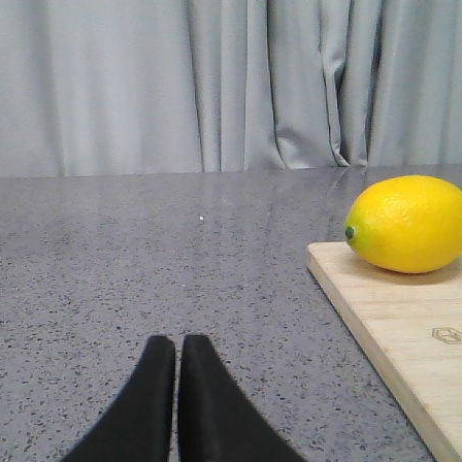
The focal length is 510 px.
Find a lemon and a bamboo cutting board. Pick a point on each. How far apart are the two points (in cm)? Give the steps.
Lemon: pixel (410, 224), depth ≈ 31.0 cm
Bamboo cutting board: pixel (431, 330), depth ≈ 27.7 cm
Offset in the image plane ≈ 5.8 cm
Depth offset = 31.0 - 27.7 = 3.3 cm
Total distance = √(offset in the image plane² + depth offset²) = √(5.8² + 3.3²) = 6.7 cm
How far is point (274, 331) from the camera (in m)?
0.313
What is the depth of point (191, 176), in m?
0.691
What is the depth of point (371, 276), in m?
0.339
